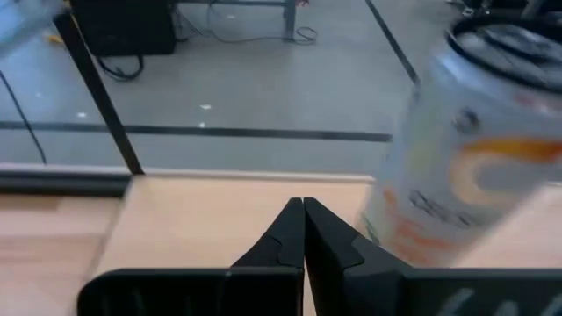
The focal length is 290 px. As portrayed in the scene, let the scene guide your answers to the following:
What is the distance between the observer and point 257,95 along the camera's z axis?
1.896 m

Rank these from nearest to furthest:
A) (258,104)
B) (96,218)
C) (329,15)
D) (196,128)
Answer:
(96,218)
(196,128)
(258,104)
(329,15)

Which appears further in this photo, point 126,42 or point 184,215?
point 126,42

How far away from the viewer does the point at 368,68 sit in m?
2.219

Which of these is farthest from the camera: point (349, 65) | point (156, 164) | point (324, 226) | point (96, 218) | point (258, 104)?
point (349, 65)

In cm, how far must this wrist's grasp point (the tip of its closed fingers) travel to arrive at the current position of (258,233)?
11.7

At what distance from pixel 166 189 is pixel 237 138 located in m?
1.376

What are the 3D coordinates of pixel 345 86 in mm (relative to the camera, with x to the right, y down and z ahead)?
(472, -521, 2022)

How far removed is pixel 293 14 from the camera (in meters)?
2.470

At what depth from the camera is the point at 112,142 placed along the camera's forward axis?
1537mm

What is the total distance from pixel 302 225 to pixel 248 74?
6.907 ft

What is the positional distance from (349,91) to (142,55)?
1534 mm

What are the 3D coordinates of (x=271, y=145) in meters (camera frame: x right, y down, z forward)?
(-0.039, -0.080, 1.575)

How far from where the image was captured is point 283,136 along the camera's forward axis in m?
1.625

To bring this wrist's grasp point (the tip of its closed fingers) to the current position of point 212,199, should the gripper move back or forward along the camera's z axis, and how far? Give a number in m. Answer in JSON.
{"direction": "forward", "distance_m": 0.126}

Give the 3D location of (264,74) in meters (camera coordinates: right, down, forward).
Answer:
(-0.103, -0.626, 2.084)

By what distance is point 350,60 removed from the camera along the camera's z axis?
2.295 metres

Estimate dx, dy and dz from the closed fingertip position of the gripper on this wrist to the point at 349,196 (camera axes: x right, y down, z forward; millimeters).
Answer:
(50, 13, 135)

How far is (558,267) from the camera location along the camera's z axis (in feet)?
0.691

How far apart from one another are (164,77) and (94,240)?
1.962 meters

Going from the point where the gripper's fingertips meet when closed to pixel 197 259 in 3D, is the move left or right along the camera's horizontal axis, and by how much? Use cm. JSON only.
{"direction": "left", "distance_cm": 6.8}

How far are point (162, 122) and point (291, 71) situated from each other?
1.007 m

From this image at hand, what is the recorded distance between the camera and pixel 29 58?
214.0cm

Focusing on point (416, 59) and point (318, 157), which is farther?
point (416, 59)

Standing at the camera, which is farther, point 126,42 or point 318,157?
point 126,42

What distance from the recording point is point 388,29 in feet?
9.107

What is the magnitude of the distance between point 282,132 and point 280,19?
1.644 metres
